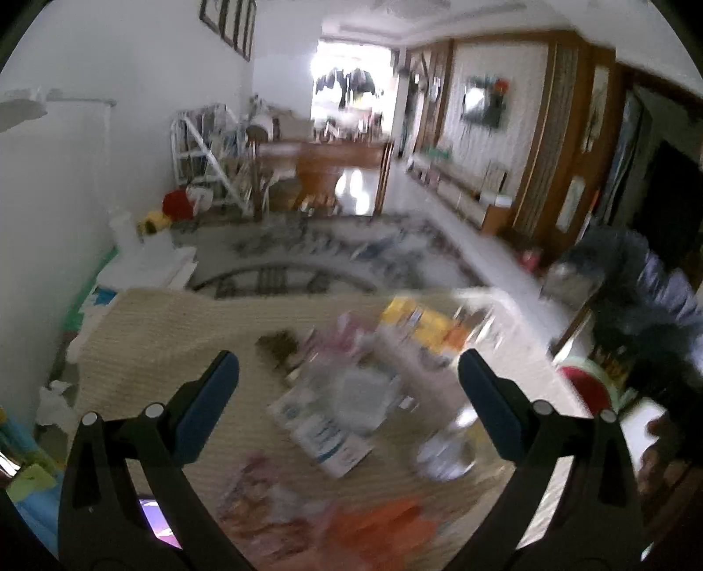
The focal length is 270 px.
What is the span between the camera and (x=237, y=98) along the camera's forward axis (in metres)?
2.030

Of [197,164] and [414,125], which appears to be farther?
[414,125]

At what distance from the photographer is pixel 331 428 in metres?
0.246

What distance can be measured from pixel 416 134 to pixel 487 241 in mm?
2664

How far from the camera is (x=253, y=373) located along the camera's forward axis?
1.068 ft

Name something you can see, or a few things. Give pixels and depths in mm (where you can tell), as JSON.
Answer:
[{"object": "crumpled clear bottle", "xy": [443, 452]}, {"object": "yellow box", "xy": [422, 323], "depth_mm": 388}, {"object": "cream woven cloth", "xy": [167, 334], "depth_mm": 326}, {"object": "orange wrapper", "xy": [378, 527]}]

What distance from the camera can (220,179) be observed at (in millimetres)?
962

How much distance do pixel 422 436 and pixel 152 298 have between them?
454 millimetres

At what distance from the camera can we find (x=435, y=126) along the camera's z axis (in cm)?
352.6

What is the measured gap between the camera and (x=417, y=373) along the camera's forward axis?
0.995 ft

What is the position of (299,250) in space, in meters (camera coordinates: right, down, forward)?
(-0.108, -0.054, 0.576)

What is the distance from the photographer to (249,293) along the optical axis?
1.478 feet

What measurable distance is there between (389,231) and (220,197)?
0.754m

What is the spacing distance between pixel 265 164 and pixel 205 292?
41.4cm

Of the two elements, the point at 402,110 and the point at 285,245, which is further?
the point at 402,110

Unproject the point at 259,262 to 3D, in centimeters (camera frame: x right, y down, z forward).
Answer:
(-18.2, -2.6, 52.4)

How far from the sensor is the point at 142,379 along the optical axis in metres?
0.264

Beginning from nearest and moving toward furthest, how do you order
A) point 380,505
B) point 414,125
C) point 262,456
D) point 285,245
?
1. point 380,505
2. point 262,456
3. point 285,245
4. point 414,125
